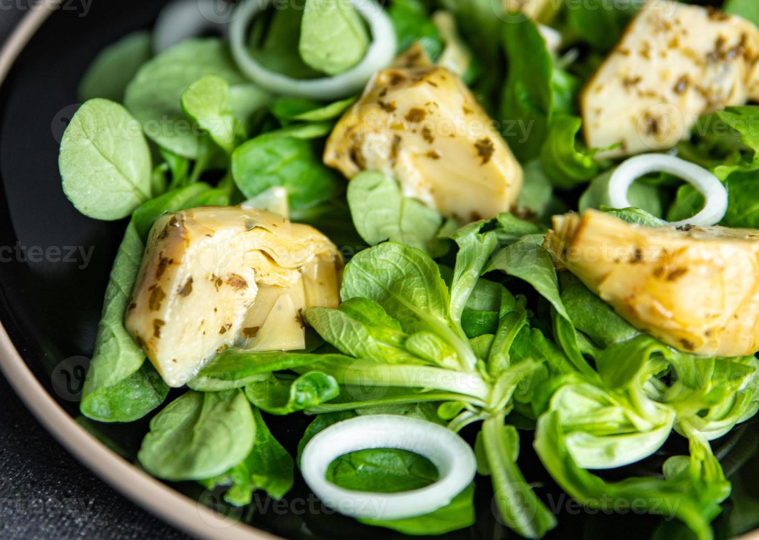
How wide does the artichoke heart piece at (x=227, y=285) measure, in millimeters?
26 mm.
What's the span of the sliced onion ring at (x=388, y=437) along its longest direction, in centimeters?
2.8 cm.
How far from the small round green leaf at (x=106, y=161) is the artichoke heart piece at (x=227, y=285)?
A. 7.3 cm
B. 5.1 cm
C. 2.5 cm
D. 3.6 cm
D. 3.6 cm
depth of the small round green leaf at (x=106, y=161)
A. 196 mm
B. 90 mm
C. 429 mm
A. 196 mm
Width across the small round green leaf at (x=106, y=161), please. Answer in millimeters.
17 mm.
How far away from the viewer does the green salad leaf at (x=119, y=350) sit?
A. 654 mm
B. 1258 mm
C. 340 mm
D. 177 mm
D. 177 mm
